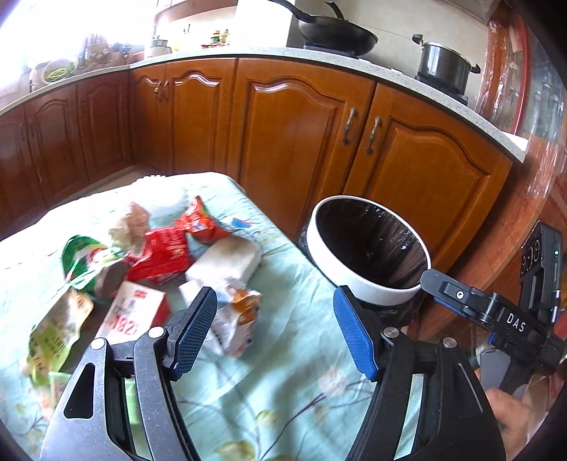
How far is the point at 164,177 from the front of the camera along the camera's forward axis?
0.912ft

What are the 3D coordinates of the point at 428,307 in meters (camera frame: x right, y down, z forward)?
(0.619, 0.296, 0.663)

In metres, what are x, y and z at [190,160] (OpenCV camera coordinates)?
(-0.383, -0.337, 0.933)

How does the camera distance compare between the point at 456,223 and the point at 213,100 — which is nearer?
the point at 456,223

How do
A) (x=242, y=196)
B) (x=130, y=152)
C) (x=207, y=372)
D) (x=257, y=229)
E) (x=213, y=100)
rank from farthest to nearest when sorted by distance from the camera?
(x=130, y=152) > (x=213, y=100) > (x=242, y=196) > (x=257, y=229) > (x=207, y=372)

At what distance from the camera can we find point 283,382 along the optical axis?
15.3 cm

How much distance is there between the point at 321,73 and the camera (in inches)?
18.44

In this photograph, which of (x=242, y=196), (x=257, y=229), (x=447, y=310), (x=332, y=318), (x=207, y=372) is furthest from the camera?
(x=447, y=310)

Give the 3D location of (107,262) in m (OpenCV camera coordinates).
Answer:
(-0.156, 0.029, 0.163)

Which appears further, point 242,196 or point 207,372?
point 242,196

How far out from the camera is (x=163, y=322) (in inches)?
6.72

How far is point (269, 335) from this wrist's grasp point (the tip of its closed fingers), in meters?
0.085

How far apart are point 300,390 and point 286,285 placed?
0.116 meters

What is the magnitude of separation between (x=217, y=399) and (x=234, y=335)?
0.199 feet

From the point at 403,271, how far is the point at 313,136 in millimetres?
450

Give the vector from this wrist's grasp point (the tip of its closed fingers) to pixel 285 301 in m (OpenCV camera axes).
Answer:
(0.014, 0.037, 0.092)

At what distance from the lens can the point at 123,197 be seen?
1.025 ft

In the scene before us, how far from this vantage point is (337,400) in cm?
14.5

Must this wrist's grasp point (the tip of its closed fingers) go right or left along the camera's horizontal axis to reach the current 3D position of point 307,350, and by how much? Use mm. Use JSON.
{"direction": "right", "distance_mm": 33}

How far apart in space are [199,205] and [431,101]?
1.870ft

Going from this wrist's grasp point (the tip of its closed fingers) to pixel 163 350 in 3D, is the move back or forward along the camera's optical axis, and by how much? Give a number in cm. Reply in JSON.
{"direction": "back", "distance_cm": 6.3}

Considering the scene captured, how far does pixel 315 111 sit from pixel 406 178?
31.7cm

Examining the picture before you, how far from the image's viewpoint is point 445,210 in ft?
1.558

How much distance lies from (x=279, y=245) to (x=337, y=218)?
0.139m

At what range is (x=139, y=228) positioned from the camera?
0.712 ft

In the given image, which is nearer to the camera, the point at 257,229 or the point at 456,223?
the point at 257,229

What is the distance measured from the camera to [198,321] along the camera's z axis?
90 mm
